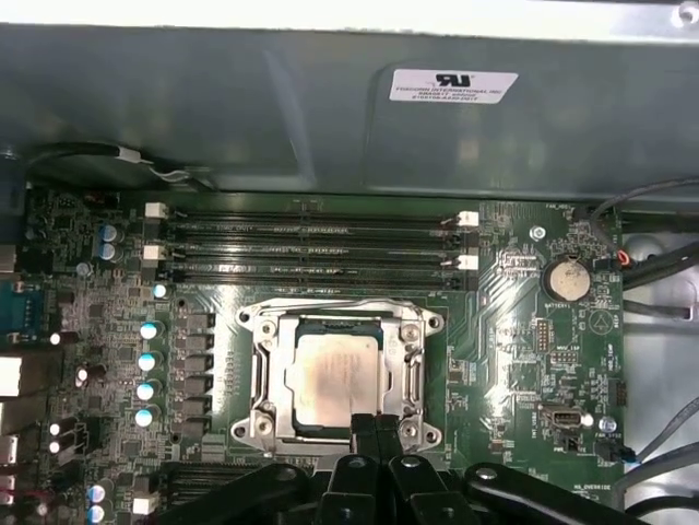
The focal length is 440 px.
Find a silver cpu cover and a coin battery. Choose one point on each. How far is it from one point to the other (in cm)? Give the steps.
Silver cpu cover: pixel (263, 377), depth ~ 20.9 cm
Coin battery: pixel (567, 280), depth ~ 21.2 cm
Difference across the image ~ 15.6 cm
Depth difference = 21.2 - 20.9 = 0.3 cm
Distance = sqrt(difference across the image**2 + depth difference**2) = sqrt(15.6**2 + 0.3**2) = 15.6 cm
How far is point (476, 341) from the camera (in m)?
0.216
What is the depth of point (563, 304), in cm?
21.7
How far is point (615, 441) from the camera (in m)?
0.212
